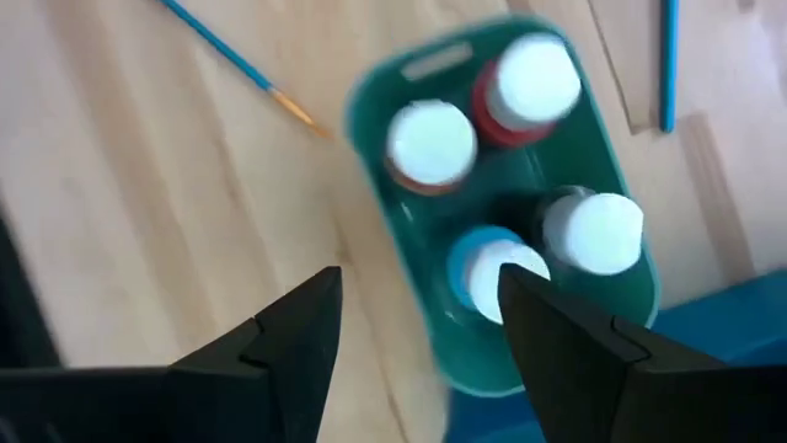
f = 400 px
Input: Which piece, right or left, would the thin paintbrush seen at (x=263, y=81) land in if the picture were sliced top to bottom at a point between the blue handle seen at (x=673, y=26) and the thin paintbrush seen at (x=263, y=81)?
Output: left
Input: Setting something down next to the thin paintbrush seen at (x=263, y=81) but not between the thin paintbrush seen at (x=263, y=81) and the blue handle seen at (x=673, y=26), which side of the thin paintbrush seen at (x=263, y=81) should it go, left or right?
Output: left
